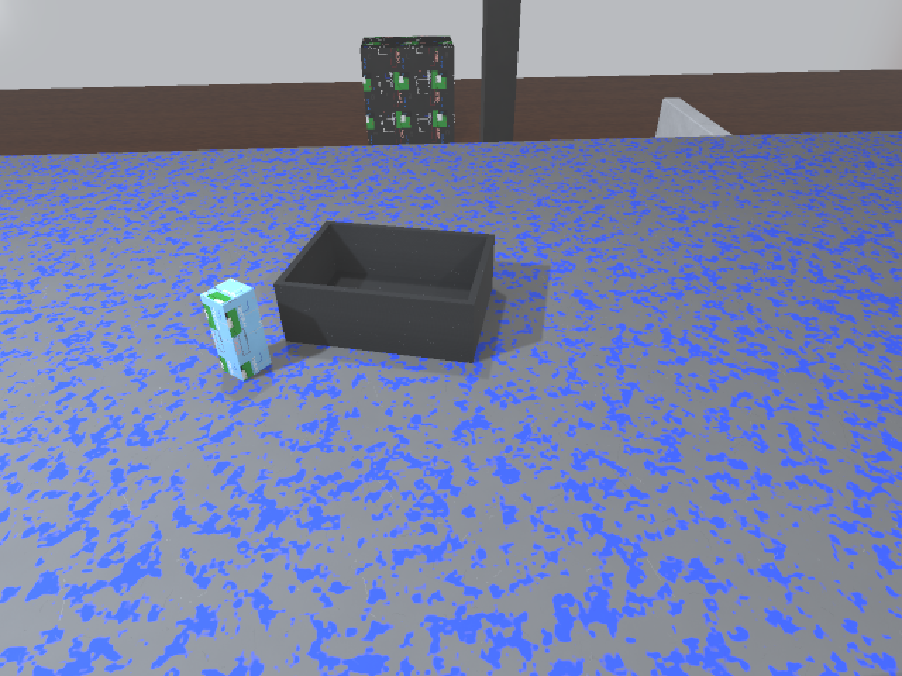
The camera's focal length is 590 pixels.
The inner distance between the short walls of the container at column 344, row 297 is 17 centimeters.
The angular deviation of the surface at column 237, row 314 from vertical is 0°.
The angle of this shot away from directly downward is 53°.
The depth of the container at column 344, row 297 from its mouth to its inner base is 6 centimeters.
